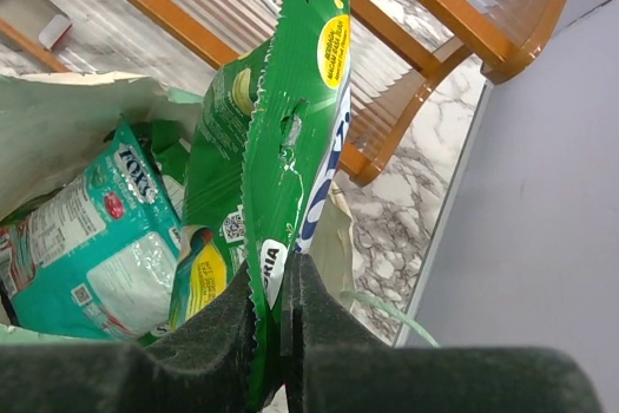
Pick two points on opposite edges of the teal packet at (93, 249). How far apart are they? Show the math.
True size: about 11.3 cm
Endpoints: (51, 198), (156, 325)
Size in the image = sqrt((156 - 51)^2 + (325 - 198)^2) = 165 px
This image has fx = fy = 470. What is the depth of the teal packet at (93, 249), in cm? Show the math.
Distance from the camera = focal length * true size / size in the image = 470 * 11.3 / 165 = 32.2 cm
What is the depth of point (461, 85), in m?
0.642
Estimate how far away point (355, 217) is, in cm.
53.9
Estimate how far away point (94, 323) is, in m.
0.308
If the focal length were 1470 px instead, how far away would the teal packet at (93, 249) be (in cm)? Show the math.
Distance from the camera = focal length * true size / size in the image = 1470 * 11.3 / 165 = 100.7 cm
